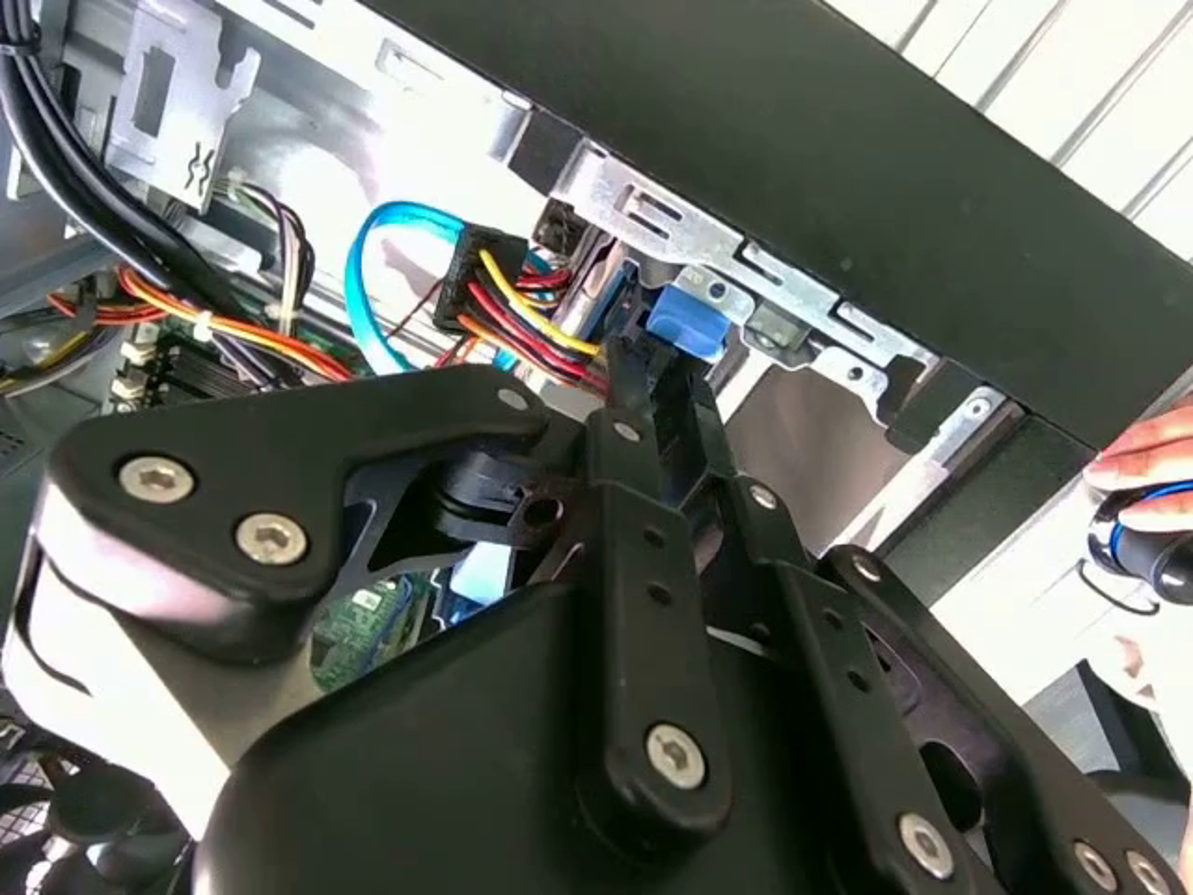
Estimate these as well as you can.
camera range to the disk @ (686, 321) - 15.3cm.
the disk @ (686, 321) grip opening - 1.1cm.
